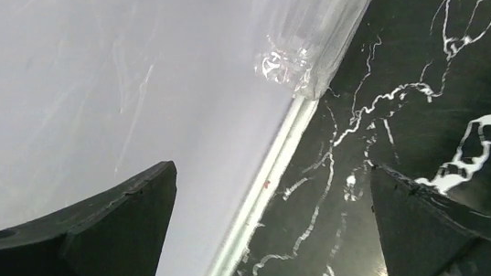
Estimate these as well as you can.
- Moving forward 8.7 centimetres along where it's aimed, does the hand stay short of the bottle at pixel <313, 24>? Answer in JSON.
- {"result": true}
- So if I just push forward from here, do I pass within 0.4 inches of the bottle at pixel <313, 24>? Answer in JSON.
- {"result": false}
